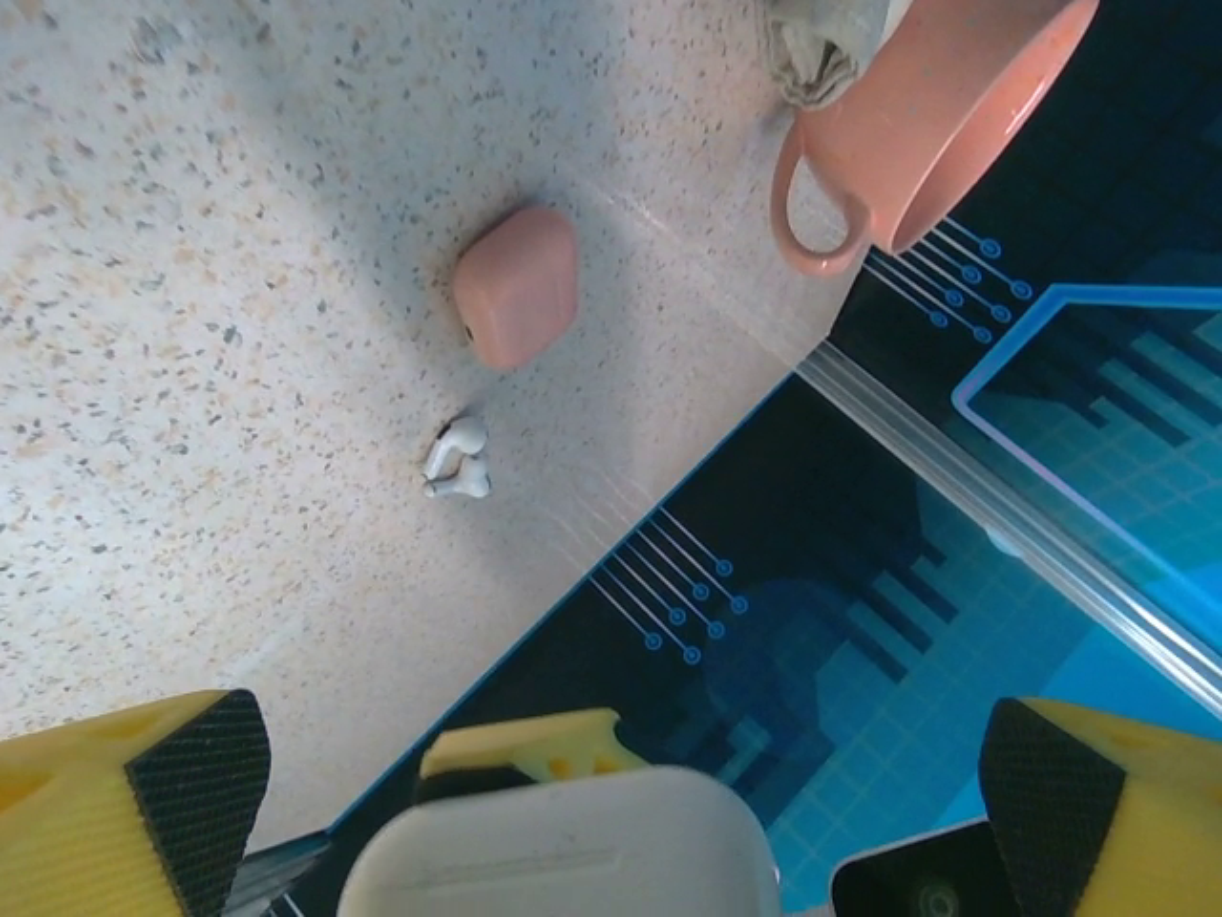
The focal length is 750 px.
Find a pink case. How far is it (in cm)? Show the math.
Location: (516, 277)
Edge pixels: (467, 328), (575, 247)
Size in pixels = sqrt((575 - 467)^2 + (328 - 247)^2) = 135 px
Physical size: about 4.4 cm
Distance from the camera = focal length * physical size / size in pixels = 750 * 4.4 / 135 = 24.4 cm
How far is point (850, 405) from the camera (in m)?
0.85
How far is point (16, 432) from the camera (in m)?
0.16
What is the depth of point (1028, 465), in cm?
73.9
